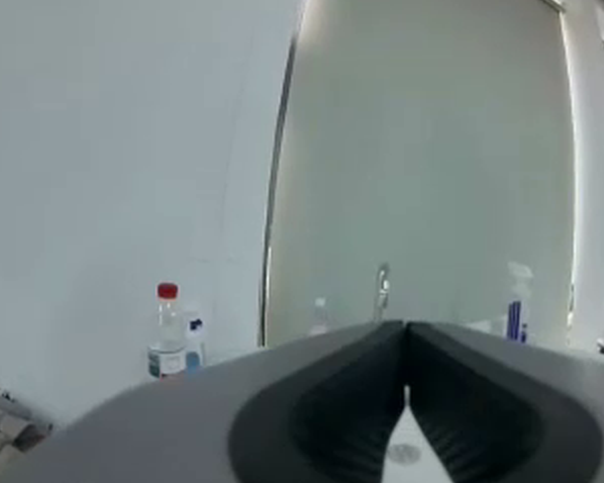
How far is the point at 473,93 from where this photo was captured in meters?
0.961

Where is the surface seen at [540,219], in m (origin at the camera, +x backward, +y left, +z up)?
(-1.092, -1.048, 0.056)

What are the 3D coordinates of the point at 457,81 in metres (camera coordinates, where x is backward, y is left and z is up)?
(-0.943, -0.573, 0.603)

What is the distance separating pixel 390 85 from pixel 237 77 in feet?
1.727

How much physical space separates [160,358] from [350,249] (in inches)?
23.42

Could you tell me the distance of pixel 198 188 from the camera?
0.680 m

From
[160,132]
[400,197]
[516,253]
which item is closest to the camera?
[160,132]

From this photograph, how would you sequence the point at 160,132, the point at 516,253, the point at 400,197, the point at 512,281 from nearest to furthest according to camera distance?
the point at 160,132 < the point at 512,281 < the point at 400,197 < the point at 516,253

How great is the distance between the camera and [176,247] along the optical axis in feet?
2.239

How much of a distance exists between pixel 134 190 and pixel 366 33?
2.770 feet

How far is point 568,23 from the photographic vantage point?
1.017 metres

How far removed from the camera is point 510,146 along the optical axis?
1021mm

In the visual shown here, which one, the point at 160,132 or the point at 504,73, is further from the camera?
the point at 504,73

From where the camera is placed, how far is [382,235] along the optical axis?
0.951 metres

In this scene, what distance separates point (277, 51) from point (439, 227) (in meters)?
0.762

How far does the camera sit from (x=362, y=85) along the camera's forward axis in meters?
0.884

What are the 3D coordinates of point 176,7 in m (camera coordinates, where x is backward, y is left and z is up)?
(-0.617, 0.343, 0.538)

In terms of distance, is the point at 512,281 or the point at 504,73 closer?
the point at 512,281

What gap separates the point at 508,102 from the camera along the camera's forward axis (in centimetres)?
100.0

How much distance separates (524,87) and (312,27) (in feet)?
3.308

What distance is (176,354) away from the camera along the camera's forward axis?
0.521m

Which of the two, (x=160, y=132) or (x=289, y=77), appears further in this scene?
(x=289, y=77)

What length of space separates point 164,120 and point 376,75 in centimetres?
66.1
